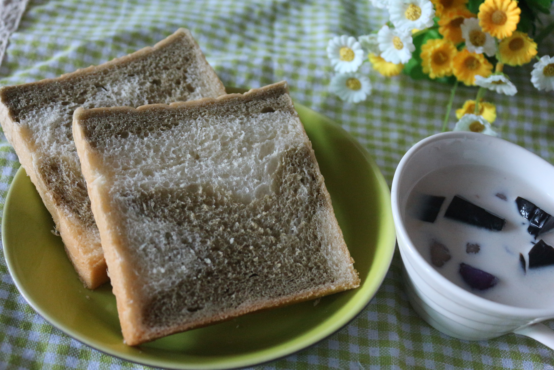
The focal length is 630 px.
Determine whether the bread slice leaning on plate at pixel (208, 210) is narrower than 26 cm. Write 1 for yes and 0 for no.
1
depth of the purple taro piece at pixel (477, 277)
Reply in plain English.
Approximately 25.1 cm.
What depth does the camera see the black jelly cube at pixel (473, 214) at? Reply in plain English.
It's 26.6 cm away.
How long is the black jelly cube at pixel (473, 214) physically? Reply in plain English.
Estimated 2.5 cm.
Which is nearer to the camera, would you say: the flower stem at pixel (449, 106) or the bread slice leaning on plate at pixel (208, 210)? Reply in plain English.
The bread slice leaning on plate sits closer.
